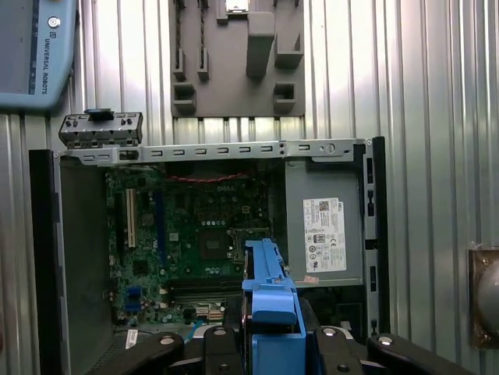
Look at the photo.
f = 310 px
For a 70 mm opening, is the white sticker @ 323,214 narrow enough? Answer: yes
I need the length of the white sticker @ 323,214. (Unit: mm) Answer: 77
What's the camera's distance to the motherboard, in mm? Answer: 466
